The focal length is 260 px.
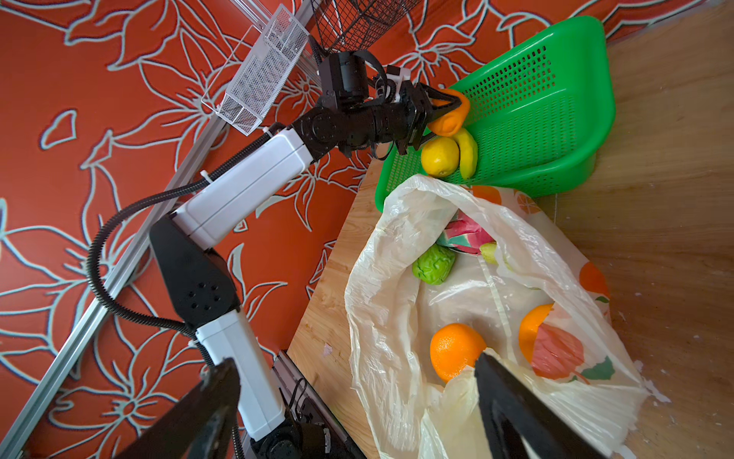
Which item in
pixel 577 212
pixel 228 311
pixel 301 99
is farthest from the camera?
pixel 301 99

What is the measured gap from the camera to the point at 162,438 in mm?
60

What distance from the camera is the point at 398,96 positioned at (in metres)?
0.434

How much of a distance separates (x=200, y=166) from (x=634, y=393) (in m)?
0.761

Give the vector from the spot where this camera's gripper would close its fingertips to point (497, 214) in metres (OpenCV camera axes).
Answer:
(0.124, -0.057, 0.131)

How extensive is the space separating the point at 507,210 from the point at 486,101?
37.6 cm

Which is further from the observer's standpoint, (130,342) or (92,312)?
(130,342)

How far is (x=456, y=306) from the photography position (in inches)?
15.94

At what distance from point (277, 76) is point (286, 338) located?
26.11 inches

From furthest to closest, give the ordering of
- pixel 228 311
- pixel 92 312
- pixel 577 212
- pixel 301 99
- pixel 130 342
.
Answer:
pixel 301 99
pixel 130 342
pixel 92 312
pixel 577 212
pixel 228 311

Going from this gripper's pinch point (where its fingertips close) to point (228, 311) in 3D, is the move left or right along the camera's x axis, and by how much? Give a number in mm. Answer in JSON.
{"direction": "left", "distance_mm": 157}

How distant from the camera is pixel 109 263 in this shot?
1.754 ft

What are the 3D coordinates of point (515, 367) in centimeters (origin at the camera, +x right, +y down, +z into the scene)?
(13.7, 11.9, 22.4)

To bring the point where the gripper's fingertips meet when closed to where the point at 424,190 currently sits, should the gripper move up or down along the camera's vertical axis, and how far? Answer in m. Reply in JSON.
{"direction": "up", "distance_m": 0.084}

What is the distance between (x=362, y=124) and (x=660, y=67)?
0.412 m

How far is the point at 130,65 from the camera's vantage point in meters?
0.552

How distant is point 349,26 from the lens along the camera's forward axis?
593 millimetres

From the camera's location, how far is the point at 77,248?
510 mm

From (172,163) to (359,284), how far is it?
1.763ft

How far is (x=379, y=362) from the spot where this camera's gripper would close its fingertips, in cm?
28.8

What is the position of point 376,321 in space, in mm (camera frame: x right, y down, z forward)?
(27, 135, 372)

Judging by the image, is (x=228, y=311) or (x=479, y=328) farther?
(x=479, y=328)

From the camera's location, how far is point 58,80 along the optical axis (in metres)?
0.492

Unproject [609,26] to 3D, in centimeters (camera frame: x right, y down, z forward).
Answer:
(41.7, -30.3, 42.5)

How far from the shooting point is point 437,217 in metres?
0.338

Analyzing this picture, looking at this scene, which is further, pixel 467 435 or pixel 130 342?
pixel 130 342

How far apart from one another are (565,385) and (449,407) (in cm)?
10.9
